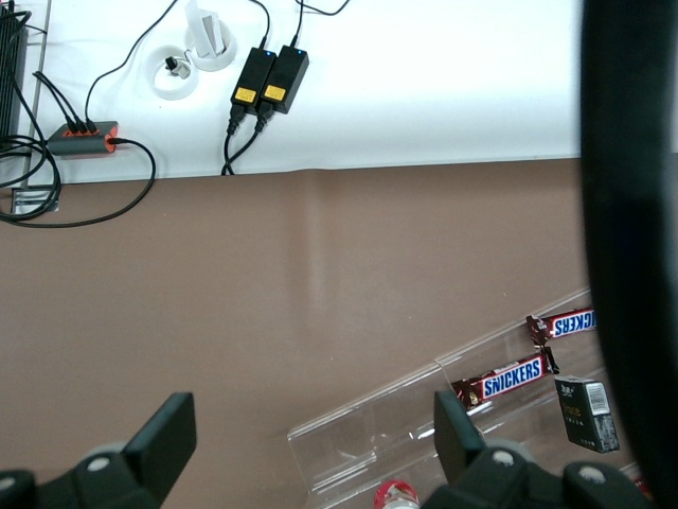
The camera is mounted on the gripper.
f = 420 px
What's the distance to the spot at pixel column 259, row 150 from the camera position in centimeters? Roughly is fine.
65
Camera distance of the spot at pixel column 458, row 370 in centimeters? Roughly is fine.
57
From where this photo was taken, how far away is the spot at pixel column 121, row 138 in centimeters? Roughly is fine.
64
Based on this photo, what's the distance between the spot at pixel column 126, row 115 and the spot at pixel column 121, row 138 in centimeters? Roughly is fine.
4
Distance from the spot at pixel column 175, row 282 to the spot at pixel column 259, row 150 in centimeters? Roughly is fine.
24
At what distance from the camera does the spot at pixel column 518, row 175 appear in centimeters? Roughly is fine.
67
